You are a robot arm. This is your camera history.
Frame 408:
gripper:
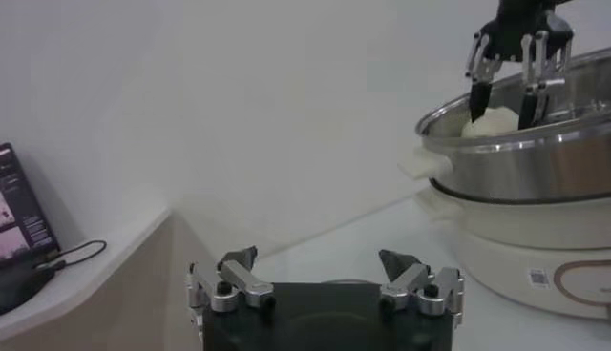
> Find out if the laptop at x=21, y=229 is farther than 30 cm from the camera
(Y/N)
Y
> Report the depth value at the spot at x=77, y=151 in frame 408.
68.2 cm
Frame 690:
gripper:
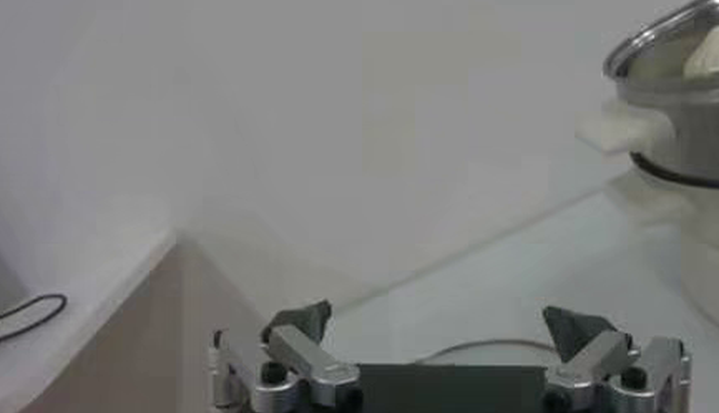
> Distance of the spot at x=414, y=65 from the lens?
66.5 cm
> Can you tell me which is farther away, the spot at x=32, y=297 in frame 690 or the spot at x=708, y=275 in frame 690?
the spot at x=32, y=297 in frame 690
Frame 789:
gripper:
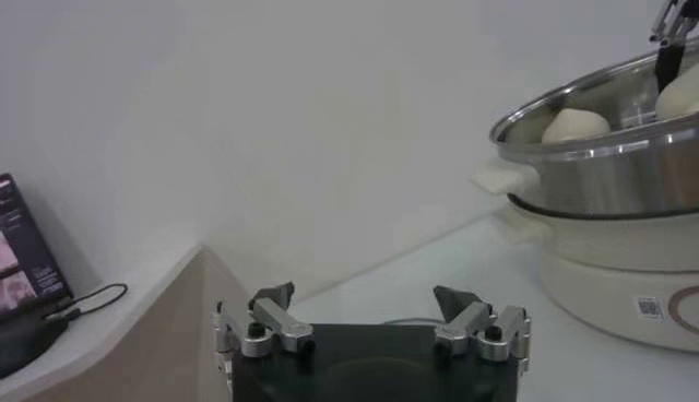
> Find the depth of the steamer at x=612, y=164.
28.3 cm
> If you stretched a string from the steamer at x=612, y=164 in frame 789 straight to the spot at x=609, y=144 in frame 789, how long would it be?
1.6 cm
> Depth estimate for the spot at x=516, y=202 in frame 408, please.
30.9 cm
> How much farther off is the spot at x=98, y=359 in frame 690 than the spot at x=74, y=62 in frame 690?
12.9 cm
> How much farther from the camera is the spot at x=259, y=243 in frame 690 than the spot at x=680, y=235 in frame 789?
47.1 cm
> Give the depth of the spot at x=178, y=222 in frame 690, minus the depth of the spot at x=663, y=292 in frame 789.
43.9 cm
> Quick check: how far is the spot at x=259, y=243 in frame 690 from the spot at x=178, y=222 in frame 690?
10.7 cm
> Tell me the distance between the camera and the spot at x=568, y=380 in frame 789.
35.1 cm
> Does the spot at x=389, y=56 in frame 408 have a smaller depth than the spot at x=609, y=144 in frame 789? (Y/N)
N
